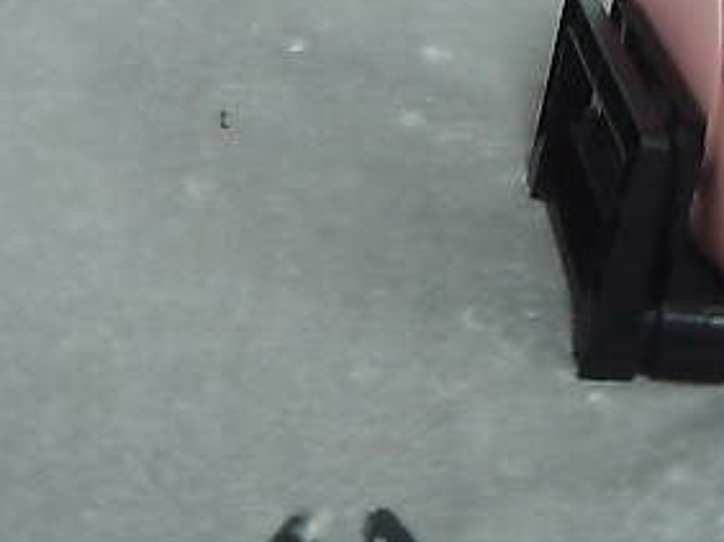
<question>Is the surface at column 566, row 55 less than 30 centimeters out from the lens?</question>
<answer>No.</answer>
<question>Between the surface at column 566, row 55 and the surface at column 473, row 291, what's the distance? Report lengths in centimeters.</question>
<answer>9.6 centimeters.</answer>
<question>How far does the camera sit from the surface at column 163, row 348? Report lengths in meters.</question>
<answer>0.337 meters.</answer>
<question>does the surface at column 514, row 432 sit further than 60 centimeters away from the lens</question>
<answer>No.</answer>
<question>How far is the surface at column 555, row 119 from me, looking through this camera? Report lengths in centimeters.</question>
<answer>41.9 centimeters.</answer>
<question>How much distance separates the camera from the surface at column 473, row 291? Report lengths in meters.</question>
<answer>0.378 meters.</answer>
